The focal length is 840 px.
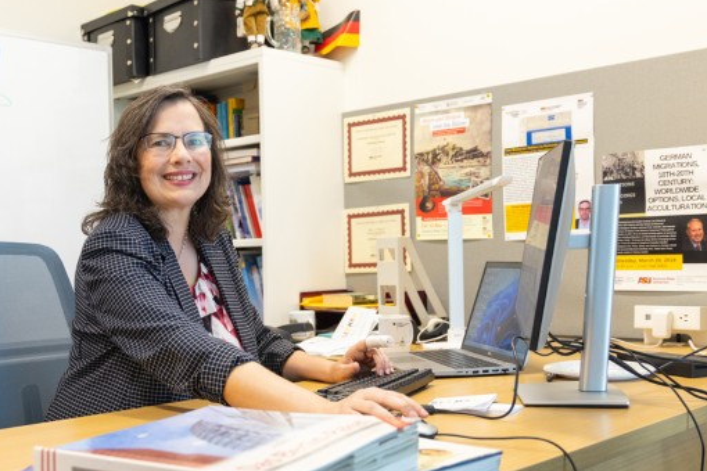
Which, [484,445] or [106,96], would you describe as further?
[106,96]

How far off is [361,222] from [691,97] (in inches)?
43.0

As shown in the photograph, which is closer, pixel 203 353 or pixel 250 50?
pixel 203 353

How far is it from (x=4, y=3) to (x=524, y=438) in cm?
272

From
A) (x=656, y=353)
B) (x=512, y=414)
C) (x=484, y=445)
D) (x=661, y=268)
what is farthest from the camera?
(x=661, y=268)

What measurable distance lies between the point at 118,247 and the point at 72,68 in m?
1.57

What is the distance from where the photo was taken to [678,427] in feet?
3.90

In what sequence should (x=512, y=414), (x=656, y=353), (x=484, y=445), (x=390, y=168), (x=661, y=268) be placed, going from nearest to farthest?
1. (x=484, y=445)
2. (x=512, y=414)
3. (x=656, y=353)
4. (x=661, y=268)
5. (x=390, y=168)

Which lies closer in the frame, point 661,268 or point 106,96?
point 661,268

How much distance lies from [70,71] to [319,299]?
3.61 feet

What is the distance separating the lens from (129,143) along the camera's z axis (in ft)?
5.13

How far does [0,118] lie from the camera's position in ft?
8.21

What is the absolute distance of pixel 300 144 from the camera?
2762 millimetres

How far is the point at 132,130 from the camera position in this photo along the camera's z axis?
5.14 ft

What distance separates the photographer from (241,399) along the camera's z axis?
1.12 m

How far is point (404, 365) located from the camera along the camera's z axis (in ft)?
5.53

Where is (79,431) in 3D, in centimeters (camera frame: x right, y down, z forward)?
(-39, 28, 115)

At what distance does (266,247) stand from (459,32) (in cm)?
88

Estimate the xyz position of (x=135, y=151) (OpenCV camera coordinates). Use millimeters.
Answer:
(-411, -158, 1566)

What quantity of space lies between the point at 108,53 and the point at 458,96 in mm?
1201

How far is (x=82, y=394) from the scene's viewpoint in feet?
4.57

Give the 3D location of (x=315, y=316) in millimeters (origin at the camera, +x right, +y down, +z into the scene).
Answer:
(-119, 253, 2615)

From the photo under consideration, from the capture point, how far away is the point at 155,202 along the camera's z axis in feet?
5.14
